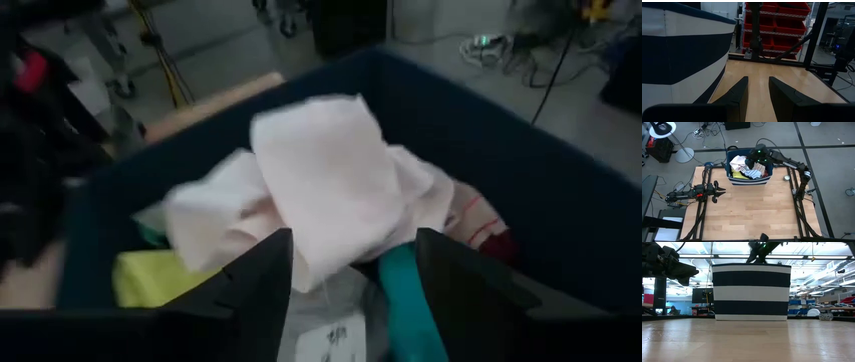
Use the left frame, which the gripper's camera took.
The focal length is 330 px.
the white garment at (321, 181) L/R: Left.
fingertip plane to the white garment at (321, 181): 8 centimetres.
